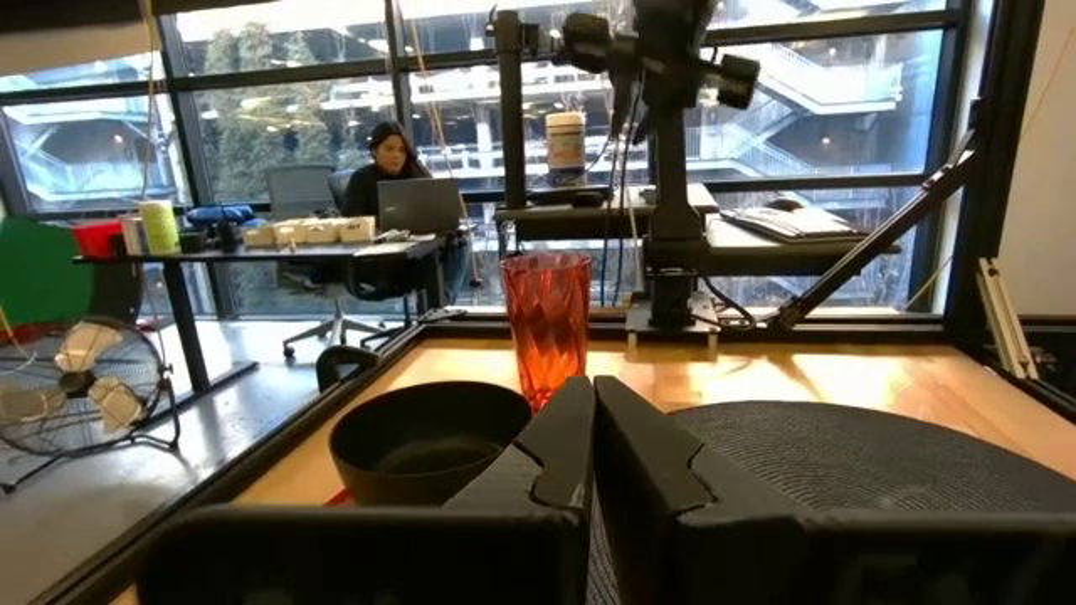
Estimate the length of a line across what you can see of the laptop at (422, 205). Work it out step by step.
Real span ≈ 34.6 cm
Edge pixels: (380, 205), (459, 205)
Span in the image = 459 − 380 = 79 px
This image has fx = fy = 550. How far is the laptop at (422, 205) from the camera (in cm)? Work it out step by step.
Depth = focal length × real span ÷ span in the image = 550 × 34.6 ÷ 79 = 240.9 cm
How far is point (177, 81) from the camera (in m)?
3.519
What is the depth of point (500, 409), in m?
0.483
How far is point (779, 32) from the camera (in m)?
2.896
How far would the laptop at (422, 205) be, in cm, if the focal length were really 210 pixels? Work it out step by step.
Depth = focal length × real span ÷ span in the image = 210 × 34.6 ÷ 79 = 92.0 cm
